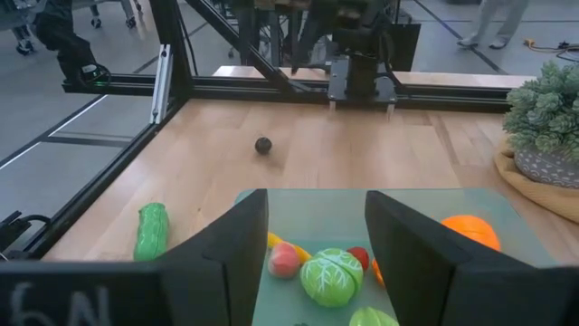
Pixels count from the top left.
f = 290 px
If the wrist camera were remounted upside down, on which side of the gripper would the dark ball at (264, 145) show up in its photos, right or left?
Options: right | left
right
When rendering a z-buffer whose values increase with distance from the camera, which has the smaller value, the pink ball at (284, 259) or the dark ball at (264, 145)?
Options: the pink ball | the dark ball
the pink ball
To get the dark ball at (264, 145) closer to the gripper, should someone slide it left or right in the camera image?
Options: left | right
right
